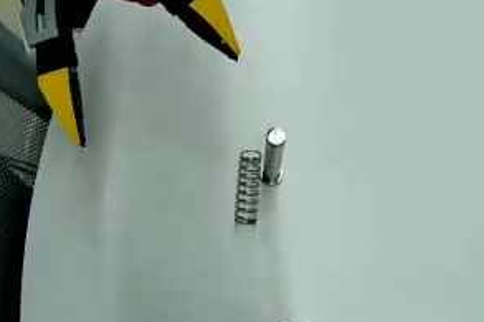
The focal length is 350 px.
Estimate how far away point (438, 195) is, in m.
0.261
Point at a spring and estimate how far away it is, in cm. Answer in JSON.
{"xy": [248, 172], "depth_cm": 24.5}
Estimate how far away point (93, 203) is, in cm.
22.8
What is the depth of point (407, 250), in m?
0.241
